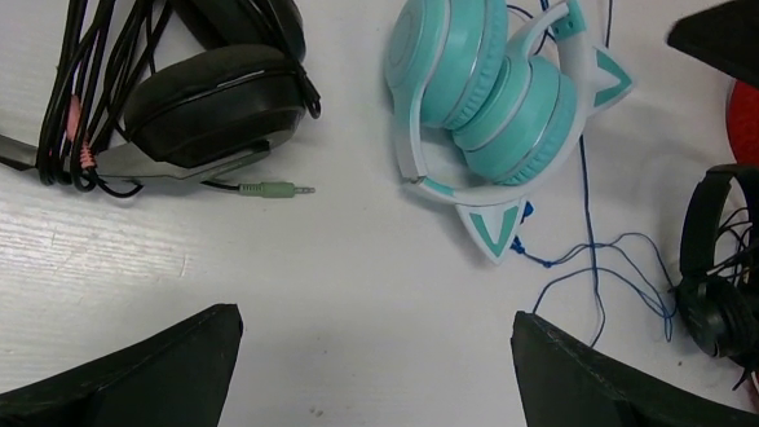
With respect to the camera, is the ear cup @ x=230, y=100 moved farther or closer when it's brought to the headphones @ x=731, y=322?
Farther.

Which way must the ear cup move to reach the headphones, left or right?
Right.

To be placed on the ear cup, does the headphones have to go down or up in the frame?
Up.

